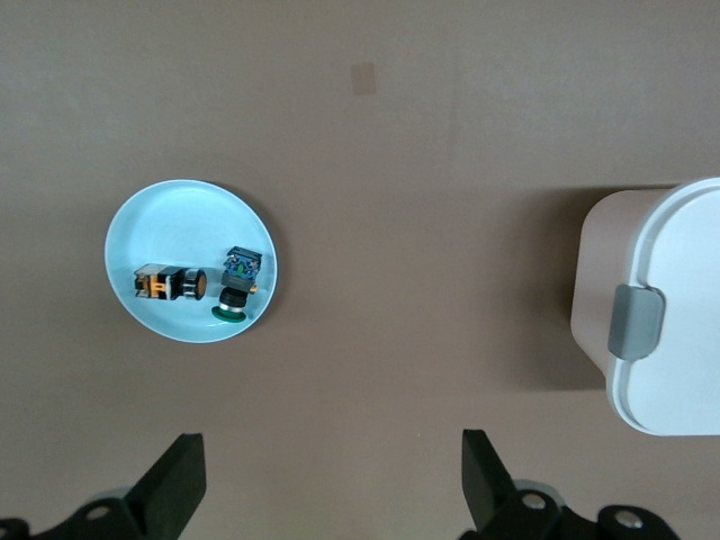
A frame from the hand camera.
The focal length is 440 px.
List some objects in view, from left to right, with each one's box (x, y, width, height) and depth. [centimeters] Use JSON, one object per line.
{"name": "light blue plate", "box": [105, 180, 172, 163], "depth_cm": 47.8}
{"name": "white lidded container", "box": [572, 178, 148, 257], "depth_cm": 35.3}

